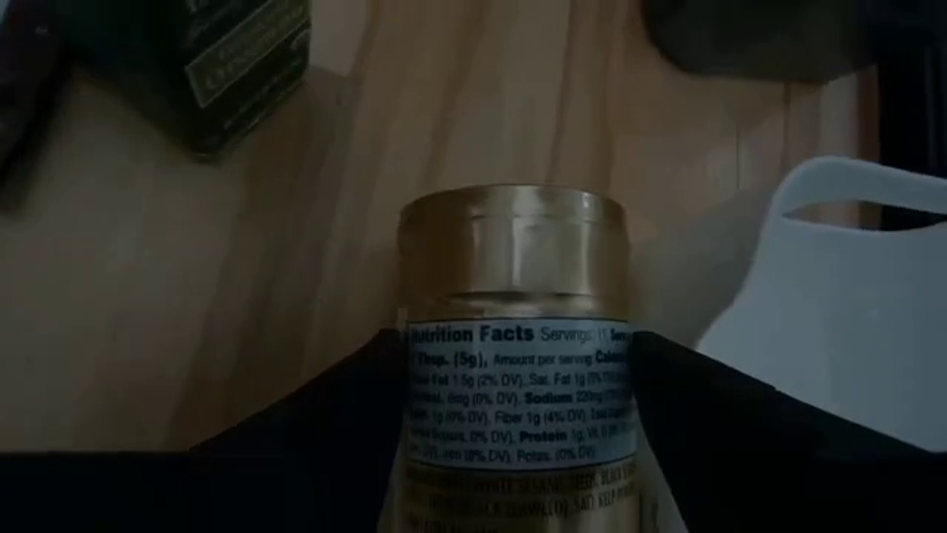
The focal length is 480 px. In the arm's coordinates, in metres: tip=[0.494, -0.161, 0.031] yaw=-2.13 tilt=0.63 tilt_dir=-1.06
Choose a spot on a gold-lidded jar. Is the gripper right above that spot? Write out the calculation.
Gold-lidded jar: at (517, 356)
Spot straight below the gripper: (523, 349)
Gap right in the picture ~ -0.009 m
Gap up in the picture ~ -0.001 m
Picture right, in the arm's axes = (cos(yaw), sin(yaw)) = (cos(-2.13), sin(-2.13)) = (-0.531, -0.848)
Picture up, in the arm's axes = (-sin(yaw), cos(yaw)) = (0.848, -0.531)
Move = gap right * picture right + gap up * picture up = -0.009 * (-0.531, -0.848) + (-0.001) * (0.848, -0.531) = (0.004, 0.008) m
New position = tip + move = (0.494, -0.161) + (0.004, 0.008) = (0.498, -0.153) m
Distance to move = sqrt(0.004**2 + 0.008**2) = 0.009 m
Lined up (within 0.02 m)? 0.009 < 0.02, so yes
